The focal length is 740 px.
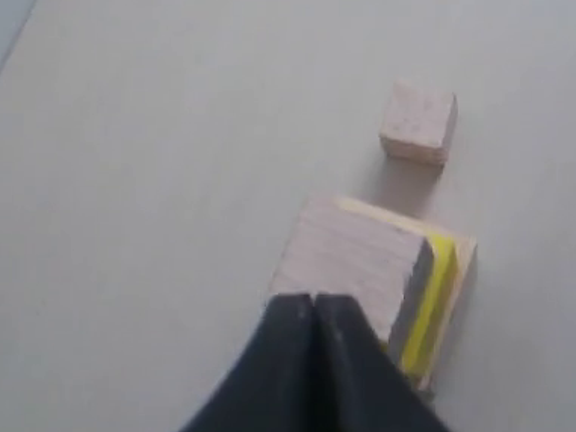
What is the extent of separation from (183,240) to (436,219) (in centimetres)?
16.8

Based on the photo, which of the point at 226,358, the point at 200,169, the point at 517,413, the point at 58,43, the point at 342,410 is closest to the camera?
the point at 342,410

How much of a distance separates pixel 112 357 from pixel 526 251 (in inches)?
10.67

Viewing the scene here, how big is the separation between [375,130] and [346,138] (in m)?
0.02

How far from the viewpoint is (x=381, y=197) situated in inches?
18.83

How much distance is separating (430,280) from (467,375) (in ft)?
0.48

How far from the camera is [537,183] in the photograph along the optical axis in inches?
17.93

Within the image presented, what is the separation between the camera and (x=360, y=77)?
19.74 inches

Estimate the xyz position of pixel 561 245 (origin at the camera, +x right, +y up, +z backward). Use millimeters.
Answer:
(163, -17, -444)

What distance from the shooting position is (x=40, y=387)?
0.51 metres

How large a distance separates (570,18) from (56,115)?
368 mm

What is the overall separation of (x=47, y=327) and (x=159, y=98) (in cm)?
17.3

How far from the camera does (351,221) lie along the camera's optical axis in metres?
0.28

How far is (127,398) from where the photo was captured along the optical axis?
0.49 meters

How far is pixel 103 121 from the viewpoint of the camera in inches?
21.35

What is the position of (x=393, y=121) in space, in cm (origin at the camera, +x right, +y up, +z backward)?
(6.4, 5.7, -44.7)

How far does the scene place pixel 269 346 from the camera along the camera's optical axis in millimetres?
99

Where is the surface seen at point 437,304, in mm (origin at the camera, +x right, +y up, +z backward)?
(66, -39, -329)

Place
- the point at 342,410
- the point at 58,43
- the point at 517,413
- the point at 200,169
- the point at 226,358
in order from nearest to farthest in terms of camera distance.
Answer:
the point at 342,410
the point at 517,413
the point at 226,358
the point at 200,169
the point at 58,43

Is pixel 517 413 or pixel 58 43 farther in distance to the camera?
pixel 58 43

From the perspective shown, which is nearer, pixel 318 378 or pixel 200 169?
pixel 318 378

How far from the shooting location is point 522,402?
1.412 feet

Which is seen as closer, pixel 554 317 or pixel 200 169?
pixel 554 317
